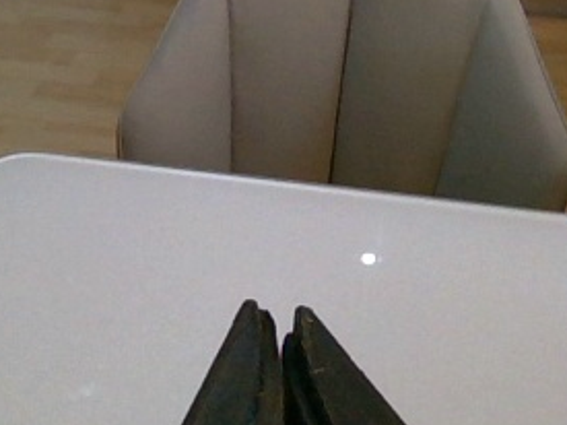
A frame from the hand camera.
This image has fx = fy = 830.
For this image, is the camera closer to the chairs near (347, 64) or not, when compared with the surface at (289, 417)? No.
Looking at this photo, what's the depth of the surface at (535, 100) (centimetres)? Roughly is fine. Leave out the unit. 84
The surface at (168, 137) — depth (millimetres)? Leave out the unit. 866
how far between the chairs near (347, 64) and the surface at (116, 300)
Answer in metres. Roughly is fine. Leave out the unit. 0.42
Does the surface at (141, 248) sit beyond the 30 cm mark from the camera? Yes.
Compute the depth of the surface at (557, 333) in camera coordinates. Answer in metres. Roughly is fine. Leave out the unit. 0.64
